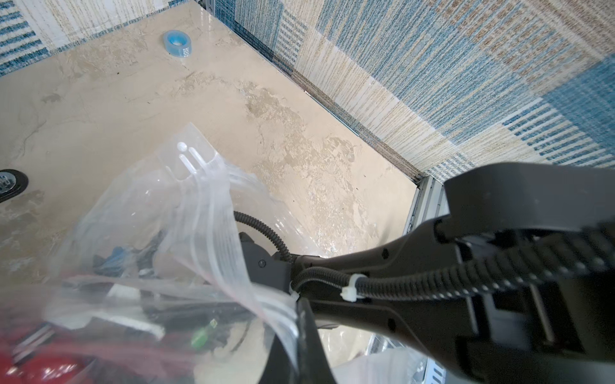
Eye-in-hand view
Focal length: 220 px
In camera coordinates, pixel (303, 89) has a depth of 0.601 meters.
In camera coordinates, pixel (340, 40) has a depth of 0.464 meters.
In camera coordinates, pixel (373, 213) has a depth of 0.461 meters.
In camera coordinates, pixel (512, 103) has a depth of 0.370 meters.
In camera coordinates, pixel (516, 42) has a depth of 0.320 meters.
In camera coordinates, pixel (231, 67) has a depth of 0.490 meters.
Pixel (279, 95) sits 0.501 meters from the camera.
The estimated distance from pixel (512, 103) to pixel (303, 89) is 0.441 meters.
